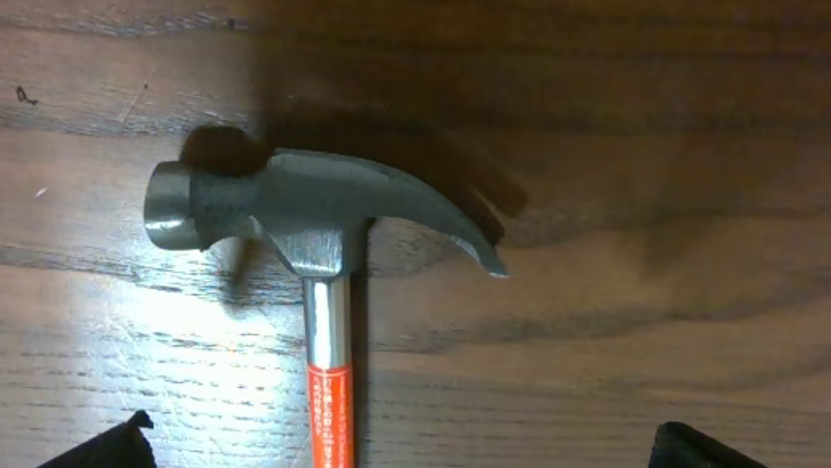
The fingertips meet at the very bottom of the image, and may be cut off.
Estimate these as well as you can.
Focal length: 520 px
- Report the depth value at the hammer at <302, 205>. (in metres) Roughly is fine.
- 0.09 m
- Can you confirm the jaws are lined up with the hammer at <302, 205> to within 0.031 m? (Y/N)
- N
